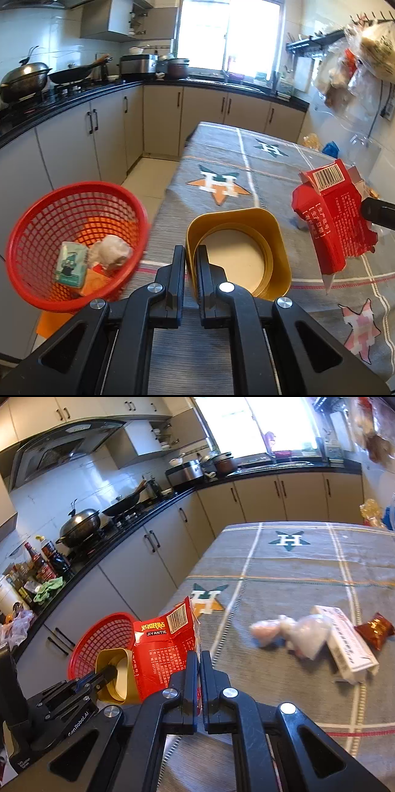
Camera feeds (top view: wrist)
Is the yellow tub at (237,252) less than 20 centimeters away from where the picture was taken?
yes
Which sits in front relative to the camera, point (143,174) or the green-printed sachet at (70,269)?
the green-printed sachet at (70,269)
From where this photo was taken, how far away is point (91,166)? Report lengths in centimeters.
about 95.0 centimeters
